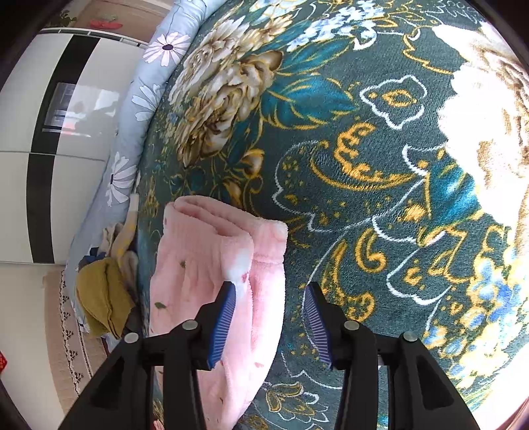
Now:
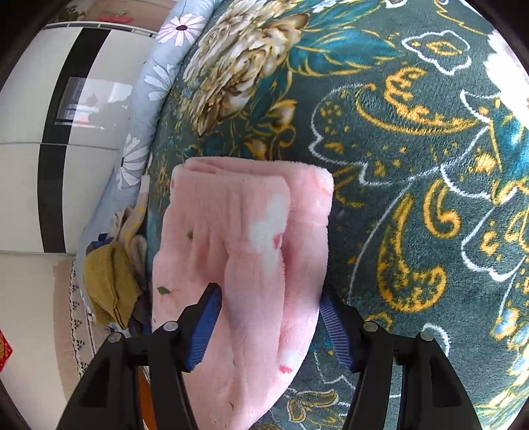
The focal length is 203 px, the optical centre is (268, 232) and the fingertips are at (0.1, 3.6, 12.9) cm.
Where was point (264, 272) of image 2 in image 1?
[237, 299]
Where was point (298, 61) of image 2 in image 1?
[268, 109]
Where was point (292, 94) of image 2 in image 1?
[261, 144]
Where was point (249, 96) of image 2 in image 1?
[227, 138]
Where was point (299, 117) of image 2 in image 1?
[265, 168]
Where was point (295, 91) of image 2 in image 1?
[264, 140]
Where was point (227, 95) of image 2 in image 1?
[208, 132]
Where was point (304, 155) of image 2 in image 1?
[268, 203]
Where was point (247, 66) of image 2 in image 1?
[225, 104]
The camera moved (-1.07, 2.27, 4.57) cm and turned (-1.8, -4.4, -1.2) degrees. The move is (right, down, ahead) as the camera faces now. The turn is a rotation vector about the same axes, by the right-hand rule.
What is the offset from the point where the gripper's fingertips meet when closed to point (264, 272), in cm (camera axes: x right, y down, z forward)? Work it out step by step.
Same point in image 1: (237, 299)
Lens distortion: too large to triangulate
Depth by eye: about 10.5 cm
Right of the camera = (x - centre x) * depth / focal length = (264 - 268) * 10.5 / 203 = -0.2 cm
Down from the camera = (y - centre y) * depth / focal length = (272 - 232) * 10.5 / 203 = 2.1 cm
From the fingertips = (right, down, depth) - fingertips = (-0.2, 2.1, 10.5) - (0.1, 3.6, 12.9) = (-0.3, -1.5, -2.4) cm
Between the fingers? no
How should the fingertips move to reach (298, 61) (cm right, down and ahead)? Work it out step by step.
Same point in image 1: (268, 109)
Lens distortion: too large to triangulate
Depth by eye: about 13.9 cm
Right of the camera: about 2.8 cm
Down from the camera: about -16.1 cm
From the fingertips = (right, down, depth) - fingertips = (2.8, -16.1, 13.9) - (0.1, 3.6, 12.9) = (2.7, -19.7, 1.0) cm
Between the fingers? no
